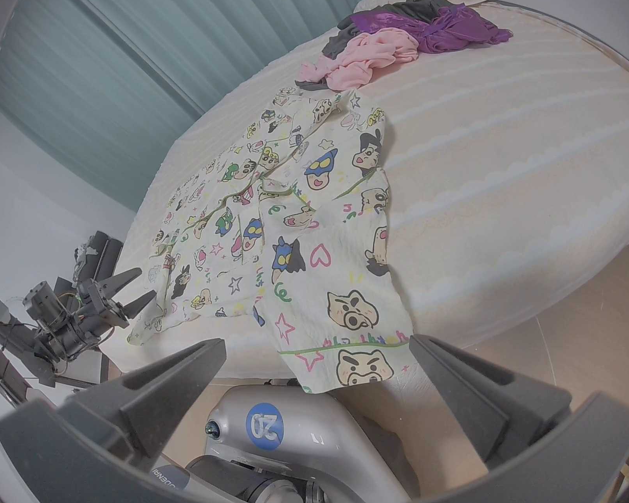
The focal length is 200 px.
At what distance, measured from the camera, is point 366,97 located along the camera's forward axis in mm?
248

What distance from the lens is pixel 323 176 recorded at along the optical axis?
0.761ft

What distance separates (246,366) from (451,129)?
385 millimetres

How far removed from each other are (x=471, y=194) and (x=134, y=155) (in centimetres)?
238.9

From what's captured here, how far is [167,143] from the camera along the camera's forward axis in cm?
140.6

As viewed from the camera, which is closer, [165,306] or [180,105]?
[165,306]

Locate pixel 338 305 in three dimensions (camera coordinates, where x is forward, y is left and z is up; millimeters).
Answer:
(178, -22, -48)

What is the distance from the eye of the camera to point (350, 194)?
0.21m

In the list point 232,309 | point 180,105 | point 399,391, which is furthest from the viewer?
point 180,105

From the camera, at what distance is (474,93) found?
18.8 centimetres

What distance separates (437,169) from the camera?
0.18 metres

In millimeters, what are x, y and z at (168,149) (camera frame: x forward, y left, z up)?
(1456, 1344, 914)

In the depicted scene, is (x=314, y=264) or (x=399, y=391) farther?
(x=399, y=391)

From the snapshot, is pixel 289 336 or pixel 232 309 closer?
pixel 289 336

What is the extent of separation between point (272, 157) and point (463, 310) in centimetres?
33.9

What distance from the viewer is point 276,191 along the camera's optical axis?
265 mm

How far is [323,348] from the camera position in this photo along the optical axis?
171 mm

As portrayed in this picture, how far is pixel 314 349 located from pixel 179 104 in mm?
1894

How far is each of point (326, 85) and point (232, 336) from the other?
20.16 inches

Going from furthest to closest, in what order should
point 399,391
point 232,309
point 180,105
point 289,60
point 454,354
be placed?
point 180,105, point 289,60, point 399,391, point 232,309, point 454,354

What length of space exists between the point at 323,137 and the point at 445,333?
30.0cm

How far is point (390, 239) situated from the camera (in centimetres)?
18.2

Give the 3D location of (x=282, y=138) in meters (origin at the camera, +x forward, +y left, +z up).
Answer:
(0.346, 0.061, 0.213)
